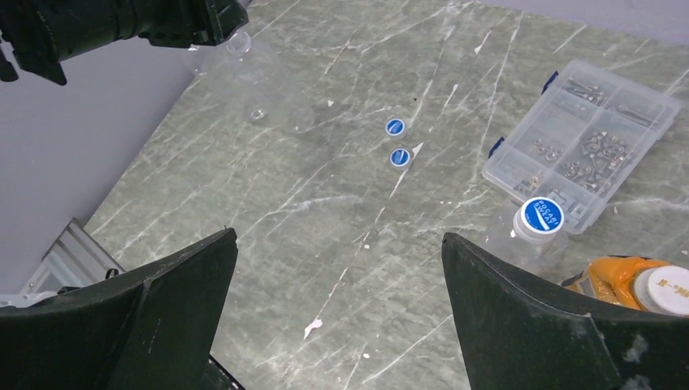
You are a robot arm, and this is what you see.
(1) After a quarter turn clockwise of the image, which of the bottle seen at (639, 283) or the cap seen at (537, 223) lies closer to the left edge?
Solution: the bottle
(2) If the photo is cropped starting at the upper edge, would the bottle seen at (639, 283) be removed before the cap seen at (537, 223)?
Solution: no
